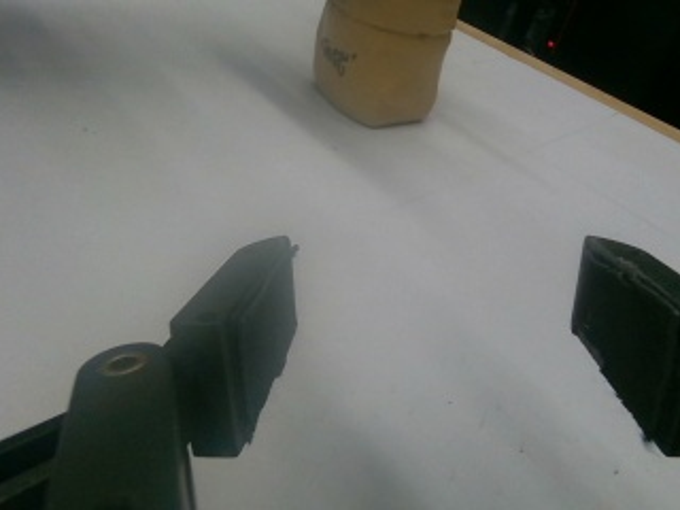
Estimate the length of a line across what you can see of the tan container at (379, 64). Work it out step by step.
Real span ≈ 7.5 cm
Edges: (318, 48), (439, 79)
Apparent span = sqrt((439 - 318)^2 + (79 - 48)^2) = 125 px
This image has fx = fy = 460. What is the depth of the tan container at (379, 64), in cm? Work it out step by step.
Distance = focal length * real span / apparent span = 460 * 7.5 / 125 = 27.6 cm
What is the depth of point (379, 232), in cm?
21.1
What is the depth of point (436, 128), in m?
0.300
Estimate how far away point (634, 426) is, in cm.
16.2
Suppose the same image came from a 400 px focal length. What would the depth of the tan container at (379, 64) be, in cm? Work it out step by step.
Distance = focal length * real span / apparent span = 400 * 7.5 / 125 = 24.0 cm
